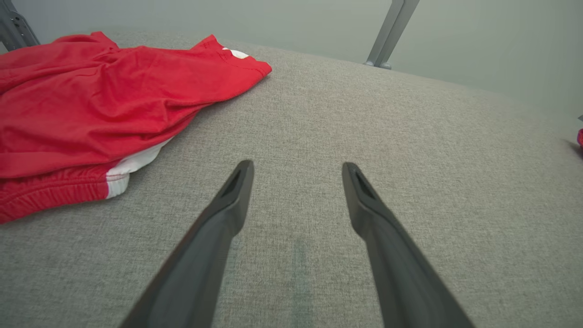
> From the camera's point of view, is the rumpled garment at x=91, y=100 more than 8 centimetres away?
yes
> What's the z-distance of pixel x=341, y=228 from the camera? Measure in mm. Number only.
166
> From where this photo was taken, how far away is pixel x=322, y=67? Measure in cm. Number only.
31.5
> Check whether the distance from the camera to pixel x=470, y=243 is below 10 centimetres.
no
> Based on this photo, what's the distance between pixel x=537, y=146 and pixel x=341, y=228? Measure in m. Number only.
0.326
